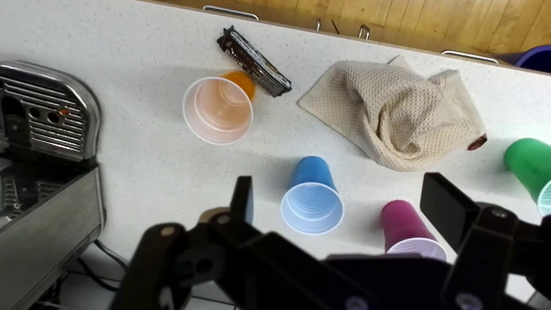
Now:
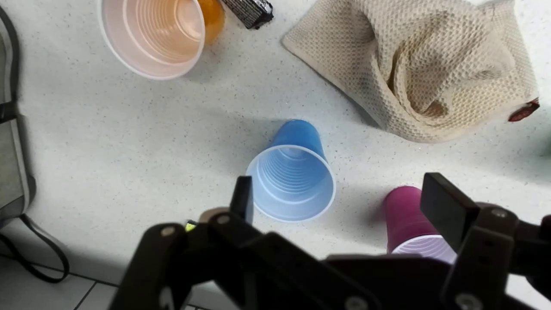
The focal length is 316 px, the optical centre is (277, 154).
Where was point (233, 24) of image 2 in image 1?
[262, 93]
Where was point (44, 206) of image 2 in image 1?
[112, 230]
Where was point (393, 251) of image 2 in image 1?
[388, 251]
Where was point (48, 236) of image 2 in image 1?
[115, 254]
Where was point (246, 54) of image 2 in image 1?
[271, 113]
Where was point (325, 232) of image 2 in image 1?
[337, 239]
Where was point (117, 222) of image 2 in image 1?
hidden
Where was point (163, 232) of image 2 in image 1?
on the gripper
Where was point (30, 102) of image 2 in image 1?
[106, 152]
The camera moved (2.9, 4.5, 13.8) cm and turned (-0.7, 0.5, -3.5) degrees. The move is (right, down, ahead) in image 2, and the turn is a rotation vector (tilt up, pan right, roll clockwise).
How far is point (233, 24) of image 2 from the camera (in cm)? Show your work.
Same point in image 1: (262, 93)
Lens distortion: small
With the camera's turn undone = (262, 93) rotated by (0.7, -0.5, 3.5) degrees = (263, 88)
Disparity in y = 88 − 24 = 64 px
Pixels from centre = 88 − 154 = -66 px
Depth = (focal length × move down − pixels from centre × move ahead) ÷ disparity = (316 × 4.5 − (-66) × 13.8) ÷ 64 = (1422 − (-910.8)) ÷ 64 = 2332.8 ÷ 64 = 36.5 cm
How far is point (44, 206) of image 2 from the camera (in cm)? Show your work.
Same point in image 1: (112, 230)
Lens distortion: small
With the camera's turn undone = (112, 230) rotated by (0.7, -0.5, 3.5) degrees = (105, 216)
Disparity in x = 105 − 44 = 61 px
Pixels from centre = 105 − 277 = -172 px
Depth = (focal length × move right − pixels from centre × move ahead) ÷ disparity = (316 × 2.9 − (-172) × 13.8) ÷ 61 = (916.4 − (-2373.6)) ÷ 61 = 3290 ÷ 61 = 53.9 cm
